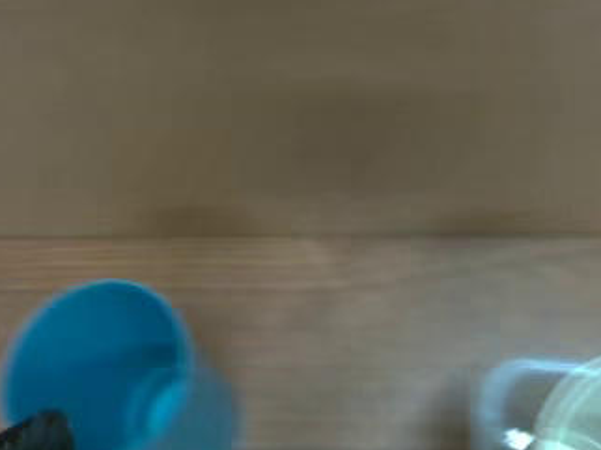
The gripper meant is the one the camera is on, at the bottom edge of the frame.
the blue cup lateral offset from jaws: 15 centimetres to the left.
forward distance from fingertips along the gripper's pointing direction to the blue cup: 22 centimetres.
